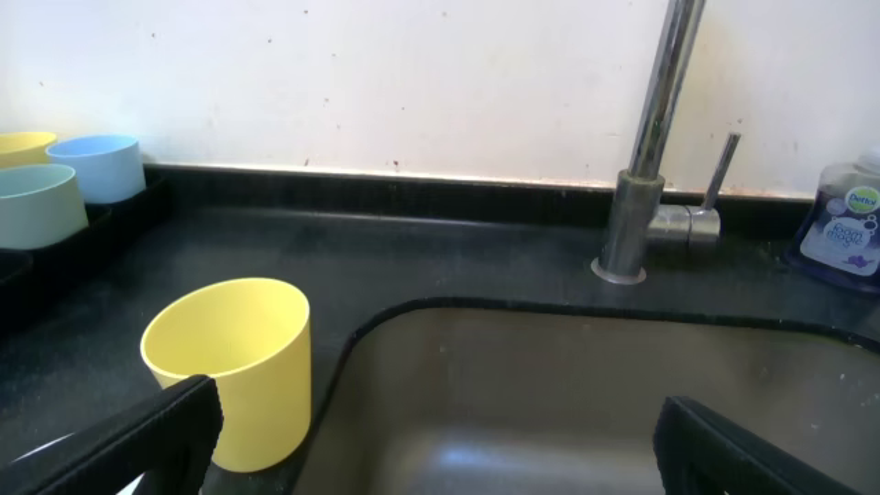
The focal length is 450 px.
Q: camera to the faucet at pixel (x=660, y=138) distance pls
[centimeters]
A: 35.8
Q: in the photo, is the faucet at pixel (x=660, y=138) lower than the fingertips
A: no
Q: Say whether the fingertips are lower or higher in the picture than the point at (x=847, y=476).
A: higher
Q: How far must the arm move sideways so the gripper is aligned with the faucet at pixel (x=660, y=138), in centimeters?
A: 17.2 to the right
